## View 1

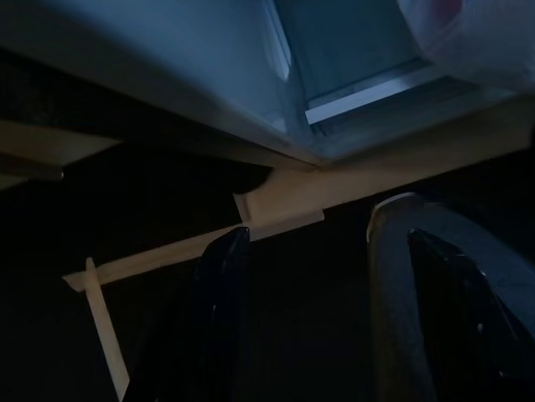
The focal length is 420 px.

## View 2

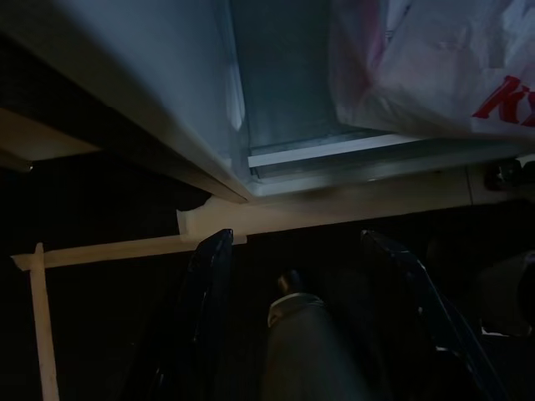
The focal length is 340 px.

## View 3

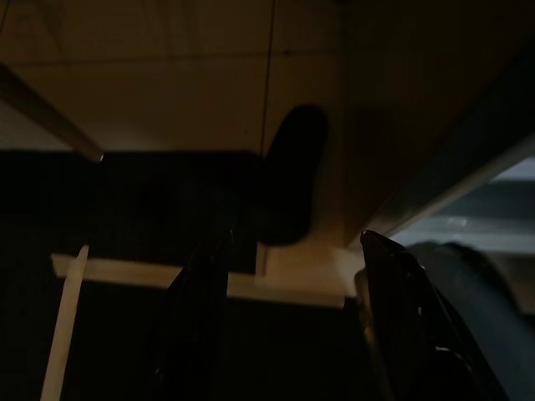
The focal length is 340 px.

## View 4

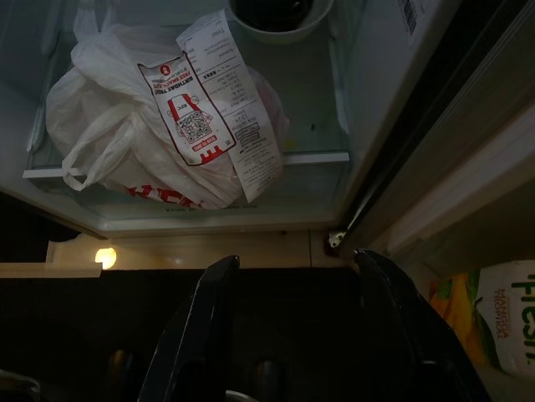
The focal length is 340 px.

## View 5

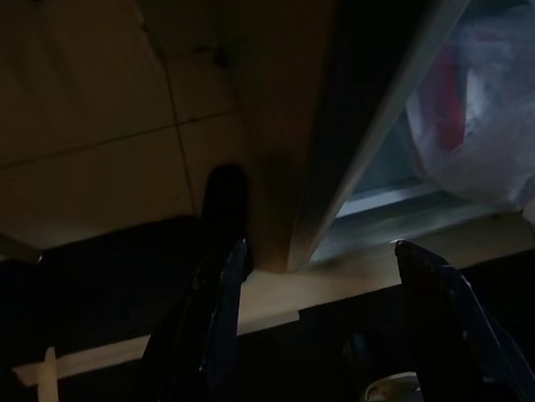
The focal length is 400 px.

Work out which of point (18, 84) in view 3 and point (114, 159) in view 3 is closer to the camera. Point (18, 84) in view 3
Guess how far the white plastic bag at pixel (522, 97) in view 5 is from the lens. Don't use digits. Twelve inches
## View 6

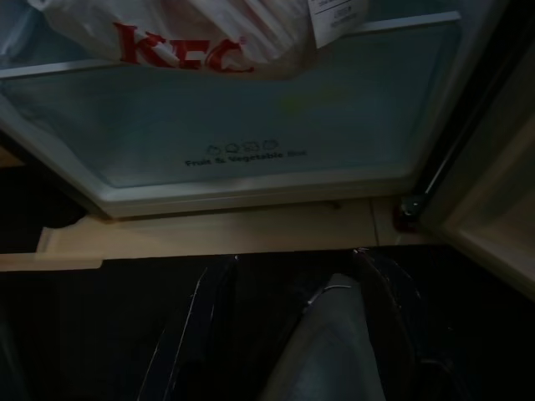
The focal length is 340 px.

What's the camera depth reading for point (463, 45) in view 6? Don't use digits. Twelve inches
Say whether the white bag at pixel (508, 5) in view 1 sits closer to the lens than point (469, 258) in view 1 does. No
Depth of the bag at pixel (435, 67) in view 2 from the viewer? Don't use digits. Ten inches
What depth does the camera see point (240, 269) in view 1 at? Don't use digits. Four inches
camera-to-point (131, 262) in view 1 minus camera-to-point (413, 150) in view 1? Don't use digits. Four inches
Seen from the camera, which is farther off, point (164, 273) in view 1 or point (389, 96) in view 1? Point (164, 273) in view 1
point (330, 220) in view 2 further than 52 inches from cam No
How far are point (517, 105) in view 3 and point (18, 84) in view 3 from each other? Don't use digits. Twenty inches
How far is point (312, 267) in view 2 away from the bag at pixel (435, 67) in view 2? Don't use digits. Eighteen inches
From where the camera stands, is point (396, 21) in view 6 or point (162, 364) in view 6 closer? Point (162, 364) in view 6
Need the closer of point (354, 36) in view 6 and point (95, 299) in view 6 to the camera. Point (354, 36) in view 6
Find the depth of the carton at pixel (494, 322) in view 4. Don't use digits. Nine inches
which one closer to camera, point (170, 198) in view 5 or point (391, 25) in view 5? Point (391, 25) in view 5
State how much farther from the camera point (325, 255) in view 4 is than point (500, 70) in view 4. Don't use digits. Twenty-two inches
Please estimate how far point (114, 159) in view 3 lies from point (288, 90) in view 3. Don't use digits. Thirteen inches
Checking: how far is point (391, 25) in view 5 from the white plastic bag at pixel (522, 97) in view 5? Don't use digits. Ten inches
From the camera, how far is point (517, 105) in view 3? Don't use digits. Four inches
